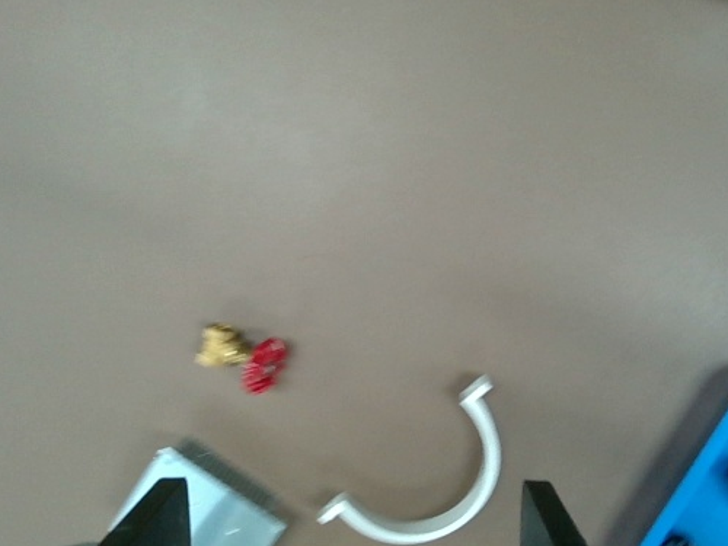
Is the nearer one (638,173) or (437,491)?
(638,173)

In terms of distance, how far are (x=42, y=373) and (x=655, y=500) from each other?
59.2cm

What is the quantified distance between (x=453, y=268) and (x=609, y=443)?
21.7 cm

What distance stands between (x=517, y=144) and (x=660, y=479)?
0.333 metres

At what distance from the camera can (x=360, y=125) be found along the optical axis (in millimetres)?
494

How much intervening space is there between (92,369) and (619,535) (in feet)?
1.718

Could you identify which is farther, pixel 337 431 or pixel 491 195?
pixel 337 431

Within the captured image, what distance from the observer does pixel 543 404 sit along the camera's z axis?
50.3cm

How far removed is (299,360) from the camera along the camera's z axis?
52.2 centimetres

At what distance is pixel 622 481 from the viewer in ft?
1.650

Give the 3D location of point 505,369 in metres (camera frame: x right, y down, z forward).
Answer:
(0.129, 0.087, 0.503)

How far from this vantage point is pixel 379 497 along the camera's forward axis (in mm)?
528

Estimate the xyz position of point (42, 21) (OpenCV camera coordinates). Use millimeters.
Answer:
(-279, -219, 511)

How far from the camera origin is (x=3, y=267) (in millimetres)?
540

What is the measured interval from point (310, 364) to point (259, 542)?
167mm

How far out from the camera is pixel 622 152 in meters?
0.474

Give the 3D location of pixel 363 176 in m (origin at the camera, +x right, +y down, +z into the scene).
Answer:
(0.000, -0.084, 0.498)

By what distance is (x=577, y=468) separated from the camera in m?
0.506

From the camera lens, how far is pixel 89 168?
52.2 cm

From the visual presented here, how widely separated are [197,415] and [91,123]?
0.928ft

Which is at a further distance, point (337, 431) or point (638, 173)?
point (337, 431)
